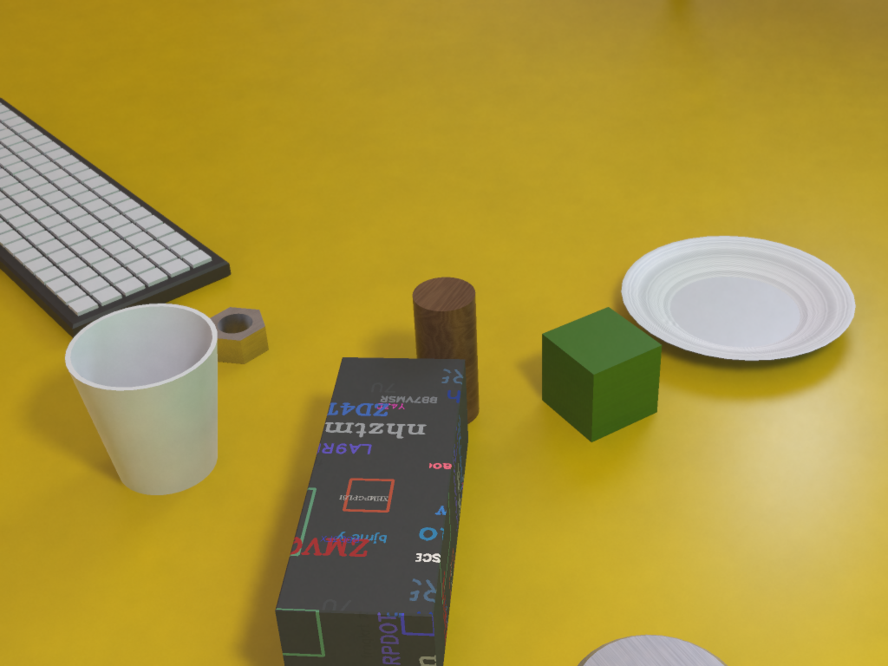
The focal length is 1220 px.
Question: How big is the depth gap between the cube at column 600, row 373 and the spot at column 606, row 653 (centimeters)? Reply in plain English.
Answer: Around 15.4 cm deeper.

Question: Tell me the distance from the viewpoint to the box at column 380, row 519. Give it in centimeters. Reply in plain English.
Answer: Roughly 62.0 cm from the viewpoint.

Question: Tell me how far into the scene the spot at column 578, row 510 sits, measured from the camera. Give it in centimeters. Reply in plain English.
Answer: I'd estimate 71.1 cm.

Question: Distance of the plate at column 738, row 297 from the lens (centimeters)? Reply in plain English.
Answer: About 88.0 cm.

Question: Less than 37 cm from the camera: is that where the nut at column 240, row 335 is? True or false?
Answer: false

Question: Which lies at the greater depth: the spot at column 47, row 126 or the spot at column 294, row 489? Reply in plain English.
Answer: The spot at column 47, row 126 is farther.

